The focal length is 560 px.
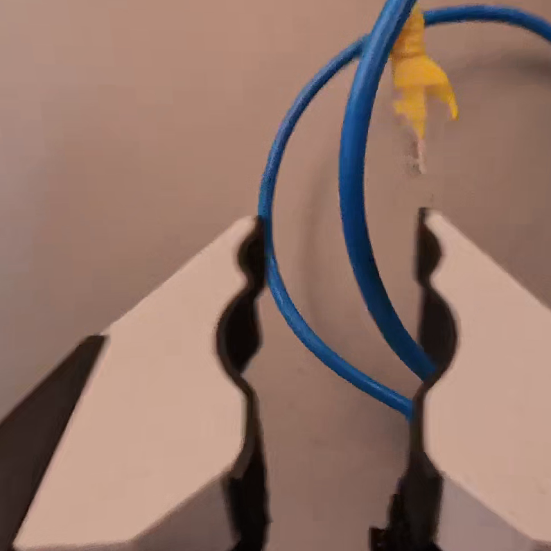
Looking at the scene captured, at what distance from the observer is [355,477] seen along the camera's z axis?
241mm

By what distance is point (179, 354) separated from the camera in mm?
92

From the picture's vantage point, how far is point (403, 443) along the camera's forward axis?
236 mm

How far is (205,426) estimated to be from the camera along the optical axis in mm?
80

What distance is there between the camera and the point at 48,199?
30.0cm

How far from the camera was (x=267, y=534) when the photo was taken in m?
0.251

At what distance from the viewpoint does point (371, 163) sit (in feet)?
0.816

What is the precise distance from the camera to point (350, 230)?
14.0 centimetres

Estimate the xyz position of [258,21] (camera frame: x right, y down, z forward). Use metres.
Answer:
(-0.005, -0.124, 0.272)

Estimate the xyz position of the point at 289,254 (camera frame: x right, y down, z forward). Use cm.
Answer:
(0.9, -1.0, 25.8)

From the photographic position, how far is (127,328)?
0.099 m
